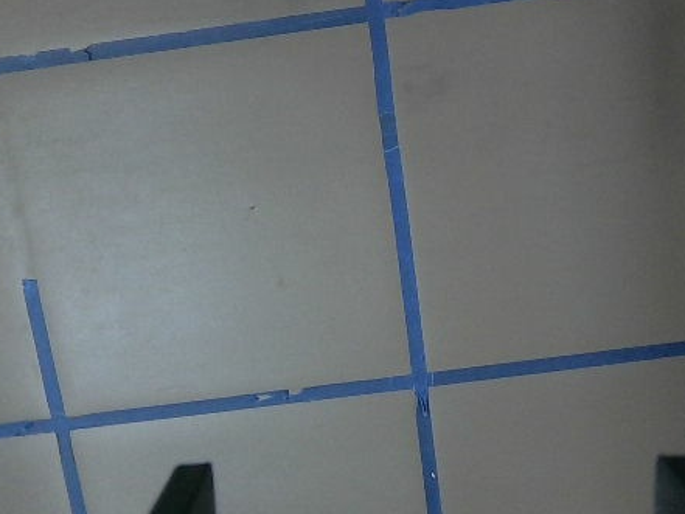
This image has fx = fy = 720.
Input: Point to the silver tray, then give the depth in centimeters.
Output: I can't answer that: there isn't a silver tray in the photo.
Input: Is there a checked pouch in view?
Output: no
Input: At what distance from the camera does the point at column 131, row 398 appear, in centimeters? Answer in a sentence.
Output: I'd estimate 50.0cm.
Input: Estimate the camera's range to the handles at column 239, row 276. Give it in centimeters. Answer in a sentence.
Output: I can't find the handles in this picture.
